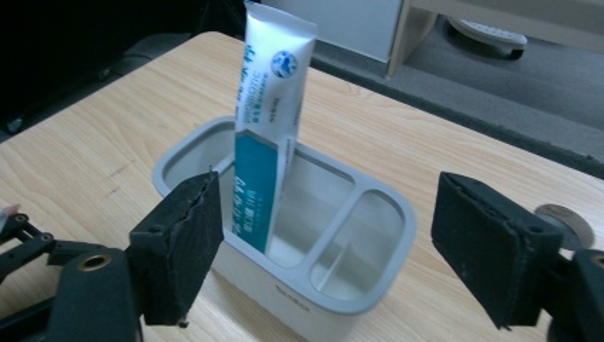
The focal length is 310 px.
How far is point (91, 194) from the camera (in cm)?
31.2
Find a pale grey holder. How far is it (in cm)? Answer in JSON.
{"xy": [324, 274], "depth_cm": 25.2}
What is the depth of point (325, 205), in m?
0.21
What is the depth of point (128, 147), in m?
0.35
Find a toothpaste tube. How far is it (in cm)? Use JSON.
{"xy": [279, 34], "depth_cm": 14.6}
